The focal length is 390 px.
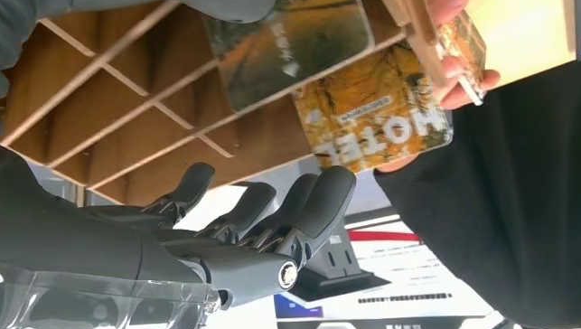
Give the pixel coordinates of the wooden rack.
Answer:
(154, 127)

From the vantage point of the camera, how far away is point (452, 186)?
2.066 feet

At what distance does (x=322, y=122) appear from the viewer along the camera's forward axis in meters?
0.178

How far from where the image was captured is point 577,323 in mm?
582

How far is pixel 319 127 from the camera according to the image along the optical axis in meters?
0.178

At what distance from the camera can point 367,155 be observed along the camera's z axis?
17.1 cm

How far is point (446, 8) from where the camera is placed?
342 mm
